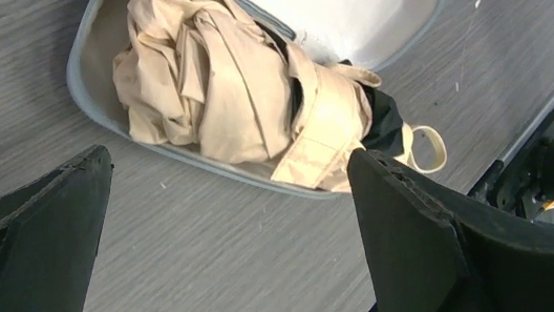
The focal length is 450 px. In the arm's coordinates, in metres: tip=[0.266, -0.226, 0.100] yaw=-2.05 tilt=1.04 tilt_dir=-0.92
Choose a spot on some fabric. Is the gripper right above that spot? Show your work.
Fabric: pixel (227, 94)
Spot straight below the gripper: (161, 145)
Gap right in the image: about 0.014 m
Gap up in the image: about 0.022 m
Image right, in the arm's axes = (cos(yaw), sin(yaw)) = (cos(-2.05), sin(-2.05)) = (-0.461, -0.887)
Image up, in the arm's axes = (-sin(yaw), cos(yaw)) = (0.887, -0.461)
Move = gap right * image right + gap up * image up = 0.014 * (-0.461, -0.887) + 0.022 * (0.887, -0.461) = (0.013, -0.023) m
New position = tip + move = (0.266, -0.226) + (0.013, -0.023) = (0.279, -0.249) m
Length of the move = sqrt(0.013^2 + (-0.023)^2) = 0.026 m
Lined up (within 0.02 m)? 0.026 >= 0.02, so no
